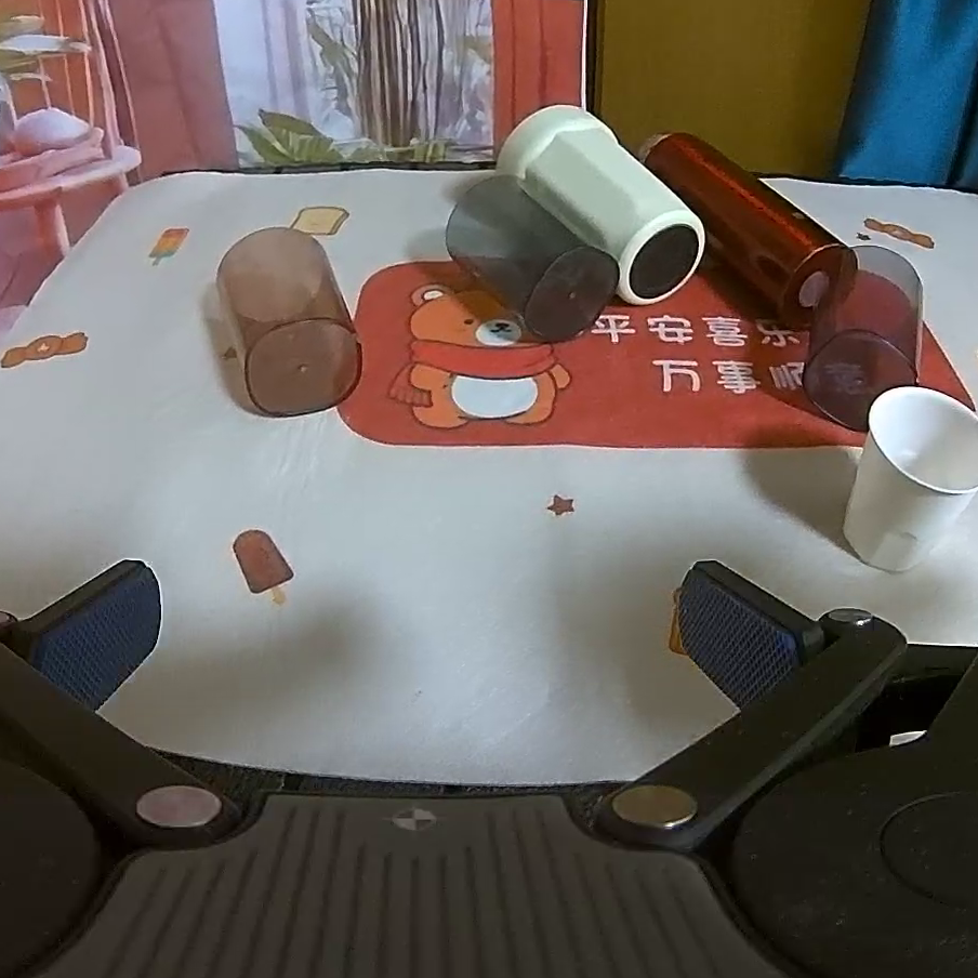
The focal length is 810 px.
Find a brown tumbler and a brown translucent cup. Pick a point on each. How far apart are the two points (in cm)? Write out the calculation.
Brown tumbler: at (775, 247), depth ≈ 45.2 cm
Brown translucent cup: at (281, 295), depth ≈ 40.8 cm
Difference in the image plane ≈ 28.9 cm
Depth difference = 45.2 - 40.8 = 4.4 cm
Total distance = sqrt(difference in the image plane^2 + depth difference^2) = sqrt(28.9^2 + 4.4^2) = 29.2 cm
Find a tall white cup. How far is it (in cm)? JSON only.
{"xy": [889, 530], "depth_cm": 30.3}
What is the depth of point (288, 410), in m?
0.421
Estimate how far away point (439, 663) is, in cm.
30.7
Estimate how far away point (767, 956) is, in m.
0.041
